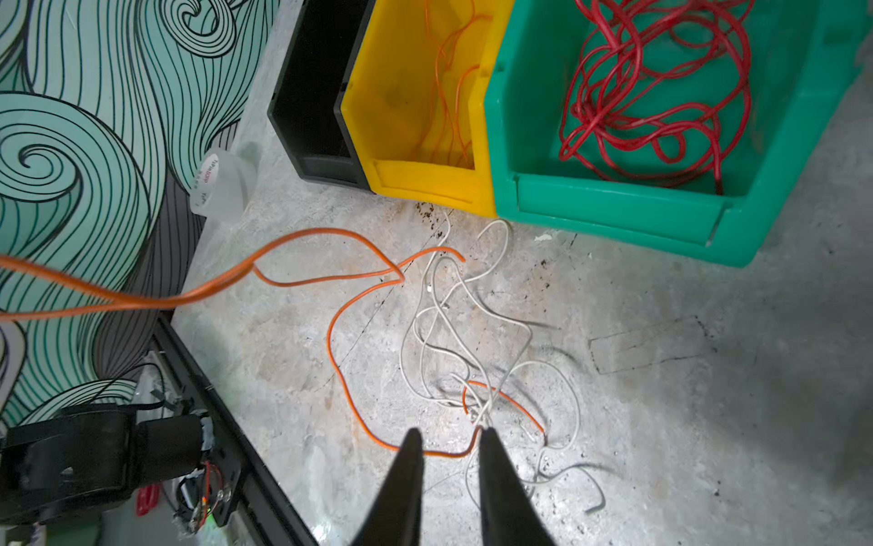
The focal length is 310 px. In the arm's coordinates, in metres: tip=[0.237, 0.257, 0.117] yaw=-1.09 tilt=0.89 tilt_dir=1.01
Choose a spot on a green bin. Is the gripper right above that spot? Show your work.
Green bin: at (805, 35)
Where the gripper would land: (543, 402)
Error right in the picture ≈ 0.116 m
Error up in the picture ≈ 0.121 m
Picture right, in the arm's axes = (cos(yaw), sin(yaw)) = (cos(-1.09), sin(-1.09)) = (0.462, -0.887)
Picture up, in the arm's axes = (-sin(yaw), cos(yaw)) = (0.887, 0.462)
Move = error right · picture right + error up · picture up = 0.116 · (0.462, -0.887) + 0.121 · (0.887, 0.462) = (0.161, -0.047) m
New position = tip + move = (0.237, 0.257) + (0.161, -0.047) = (0.398, 0.210) m
Distance to move = √(0.161² + (-0.047)²) = 0.168 m
Lined up (within 0.02 m)? 0.168 ≥ 0.02, so no
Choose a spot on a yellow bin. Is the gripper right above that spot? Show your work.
Yellow bin: at (413, 101)
Where the gripper would land: (543, 402)
Error right in the picture ≈ -0.081 m
Error up in the picture ≈ 0.221 m
Picture right, in the arm's axes = (cos(yaw), sin(yaw)) = (cos(-1.09), sin(-1.09)) = (0.462, -0.887)
Picture up, in the arm's axes = (-sin(yaw), cos(yaw)) = (0.887, 0.462)
Move = error right · picture right + error up · picture up = -0.081 · (0.462, -0.887) + 0.221 · (0.887, 0.462) = (0.159, 0.174) m
New position = tip + move = (0.237, 0.257) + (0.159, 0.174) = (0.396, 0.431) m
Distance to move = √(0.159² + 0.174²) = 0.236 m
Lined up (within 0.02 m)? 0.236 ≥ 0.02, so no
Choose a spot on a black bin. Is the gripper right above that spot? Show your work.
Black bin: at (325, 42)
Where the gripper would land: (543, 402)
Error right in the picture ≈ -0.175 m
Error up in the picture ≈ 0.313 m
Picture right, in the arm's axes = (cos(yaw), sin(yaw)) = (cos(-1.09), sin(-1.09)) = (0.462, -0.887)
Picture up, in the arm's axes = (-sin(yaw), cos(yaw)) = (0.887, 0.462)
Move = error right · picture right + error up · picture up = -0.175 · (0.462, -0.887) + 0.313 · (0.887, 0.462) = (0.197, 0.300) m
New position = tip + move = (0.237, 0.257) + (0.197, 0.300) = (0.434, 0.557) m
Distance to move = √(0.197² + 0.300²) = 0.359 m
Lined up (within 0.02 m)? 0.359 ≥ 0.02, so no
